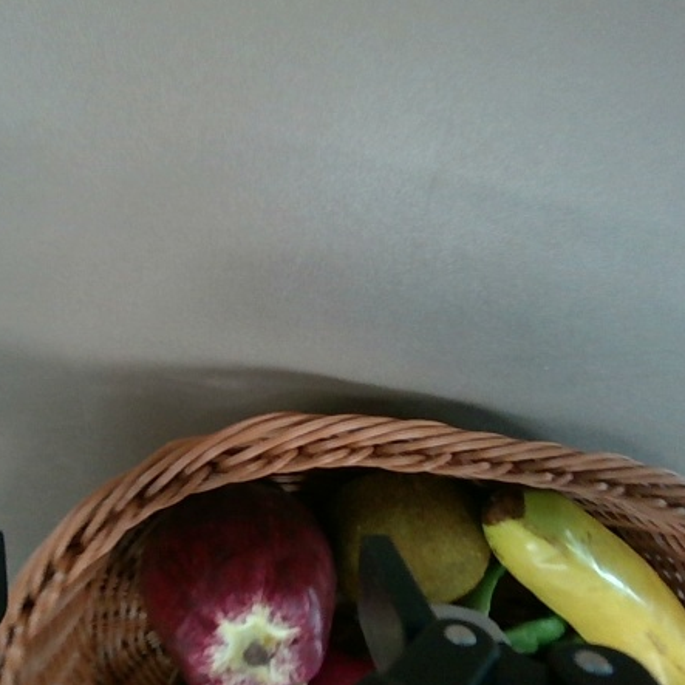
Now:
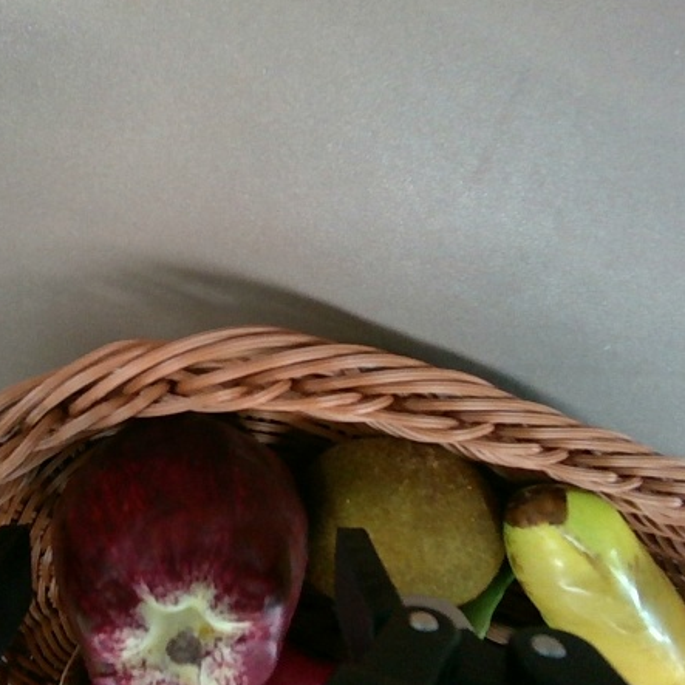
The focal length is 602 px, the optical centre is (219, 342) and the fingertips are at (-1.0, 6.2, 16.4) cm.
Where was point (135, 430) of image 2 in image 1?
[190, 502]
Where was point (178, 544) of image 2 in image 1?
[238, 580]
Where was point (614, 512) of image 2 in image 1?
[564, 500]
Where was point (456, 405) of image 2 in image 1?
[422, 444]
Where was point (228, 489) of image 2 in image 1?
[267, 535]
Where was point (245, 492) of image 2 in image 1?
[280, 535]
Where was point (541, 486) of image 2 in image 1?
[504, 490]
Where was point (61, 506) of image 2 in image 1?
[145, 568]
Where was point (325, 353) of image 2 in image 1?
[319, 425]
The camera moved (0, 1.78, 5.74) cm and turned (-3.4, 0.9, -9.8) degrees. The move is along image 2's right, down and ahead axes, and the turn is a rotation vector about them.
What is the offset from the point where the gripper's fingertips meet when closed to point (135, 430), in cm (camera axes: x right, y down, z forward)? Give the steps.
Same point in image 1: (190, 502)
Lens distortion: small
With the camera's turn undone = (190, 502) rotated by (3.4, -0.9, 9.8) degrees = (158, 457)
Disparity in y = 457 − 430 = 27 px
Pixels from centre = 457 − 342 = 115 px
Depth = (focal length × move down − pixels from centre × move ahead) ÷ disparity = (602 × 1.78 − 115 × 5.74) ÷ 27 = (1071.56 − 660.1) ÷ 27 = 411.46 ÷ 27 = 15.2 cm
Right of the camera = (x − centre x) × depth ÷ focal length = (135 − 219) × 15.2 ÷ 602 = -2.1 cm
Down from the camera = (y − centre y) × depth ÷ focal length = (430 − 342) × 15.2 ÷ 602 = 2.2 cm
Offset = (right, down, depth) − fingertips = (-2.1, 2.2, 15.2) − (-1.0, 6.2, 16.4) = (-1.1, -4.0, -1.2) cm
Would the fingertips close on that exact spot? no
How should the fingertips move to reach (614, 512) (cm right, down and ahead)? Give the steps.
Same point in image 1: (564, 500)
Lens distortion: small
With the camera's turn undone = (564, 500) rotated by (3.4, -0.9, 9.8) degrees = (518, 515)
Disparity in x = 518 − 614 = -96 px
Pixels from centre = 518 − 219 = 299 px
Depth = (focal length × move right − pixels from centre × move ahead) ÷ disparity = (602 × 0 − 299 × 5.74) ÷ (-96) = (0 − 1716.26) ÷ (-96) = -1716.26 ÷ (-96) = 17.9 cm
Right of the camera ≈ 11.9 cm
Down from the camera ≈ 5.1 cm
Offset = (right, down, depth) − fingertips = (11.9, 5.1, 17.9) − (-1.0, 6.2, 16.4) = (12.9, -1.1, 1.5) cm
Would the fingertips close on that exact spot? no
